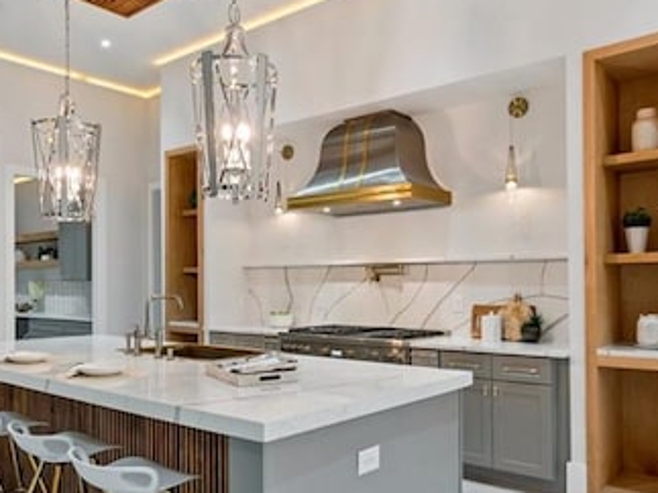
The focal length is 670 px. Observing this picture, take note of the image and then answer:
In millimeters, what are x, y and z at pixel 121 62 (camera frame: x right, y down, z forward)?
(-2095, -1840, 6790)

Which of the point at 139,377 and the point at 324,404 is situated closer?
the point at 324,404

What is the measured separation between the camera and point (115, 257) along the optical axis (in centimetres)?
750

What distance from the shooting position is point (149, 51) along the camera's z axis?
21.4 feet

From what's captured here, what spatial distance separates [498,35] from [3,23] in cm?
420

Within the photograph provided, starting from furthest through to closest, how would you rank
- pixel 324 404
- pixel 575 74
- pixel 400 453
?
pixel 575 74 → pixel 400 453 → pixel 324 404

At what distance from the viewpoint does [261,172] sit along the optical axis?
2905 millimetres

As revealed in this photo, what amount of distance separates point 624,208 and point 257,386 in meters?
2.84

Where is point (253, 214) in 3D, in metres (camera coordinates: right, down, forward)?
(-0.73, -0.29, 6.44)

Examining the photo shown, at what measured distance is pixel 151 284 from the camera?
25.4 feet

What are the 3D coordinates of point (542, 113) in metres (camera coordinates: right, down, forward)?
(1.46, -0.90, 4.67)

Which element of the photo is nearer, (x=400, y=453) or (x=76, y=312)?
(x=400, y=453)

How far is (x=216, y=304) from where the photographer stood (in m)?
6.06

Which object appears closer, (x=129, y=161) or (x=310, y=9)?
(x=310, y=9)

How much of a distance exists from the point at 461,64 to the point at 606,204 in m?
1.30

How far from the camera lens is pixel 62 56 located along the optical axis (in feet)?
21.8

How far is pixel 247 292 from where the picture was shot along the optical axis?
20.9ft

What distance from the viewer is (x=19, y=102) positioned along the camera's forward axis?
264 inches

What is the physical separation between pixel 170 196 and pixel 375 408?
4.69 m

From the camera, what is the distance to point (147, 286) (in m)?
7.77

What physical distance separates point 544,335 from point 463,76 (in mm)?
1822

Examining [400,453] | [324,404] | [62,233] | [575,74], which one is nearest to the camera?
[324,404]

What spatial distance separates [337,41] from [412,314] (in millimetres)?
2176
